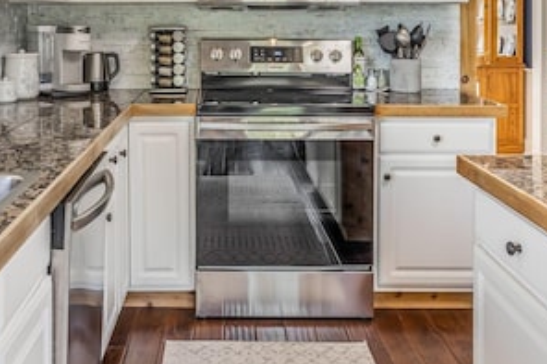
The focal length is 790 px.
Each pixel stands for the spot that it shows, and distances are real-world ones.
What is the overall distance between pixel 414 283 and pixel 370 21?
1340mm

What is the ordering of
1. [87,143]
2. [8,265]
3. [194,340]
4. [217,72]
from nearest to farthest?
[8,265]
[87,143]
[194,340]
[217,72]

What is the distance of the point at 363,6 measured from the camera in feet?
12.9

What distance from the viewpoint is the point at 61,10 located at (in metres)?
3.92

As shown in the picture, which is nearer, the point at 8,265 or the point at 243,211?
the point at 8,265

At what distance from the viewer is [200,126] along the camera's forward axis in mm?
3322

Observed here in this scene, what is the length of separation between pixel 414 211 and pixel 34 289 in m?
2.13

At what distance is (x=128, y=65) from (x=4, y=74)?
70 cm

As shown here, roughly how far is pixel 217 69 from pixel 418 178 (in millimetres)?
1142

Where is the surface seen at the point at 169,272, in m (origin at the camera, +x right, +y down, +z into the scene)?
(-0.46, 0.39, 3.50)

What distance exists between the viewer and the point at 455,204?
3475 mm

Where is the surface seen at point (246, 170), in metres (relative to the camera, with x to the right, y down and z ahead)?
(-0.11, -0.05, 3.33)

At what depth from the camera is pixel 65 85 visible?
363cm

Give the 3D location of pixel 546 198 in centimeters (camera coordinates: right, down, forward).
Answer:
(52, 3, 155)

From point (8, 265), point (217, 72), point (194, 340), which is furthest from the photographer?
point (217, 72)

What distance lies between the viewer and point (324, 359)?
3.05 metres

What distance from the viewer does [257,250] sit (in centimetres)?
343

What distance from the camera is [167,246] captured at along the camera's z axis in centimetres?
347

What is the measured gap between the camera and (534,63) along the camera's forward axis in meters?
5.80

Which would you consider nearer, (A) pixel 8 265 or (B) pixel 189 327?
(A) pixel 8 265

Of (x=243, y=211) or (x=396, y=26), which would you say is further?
(x=396, y=26)

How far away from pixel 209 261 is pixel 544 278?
2066 millimetres

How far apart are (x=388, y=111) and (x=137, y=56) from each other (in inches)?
54.4
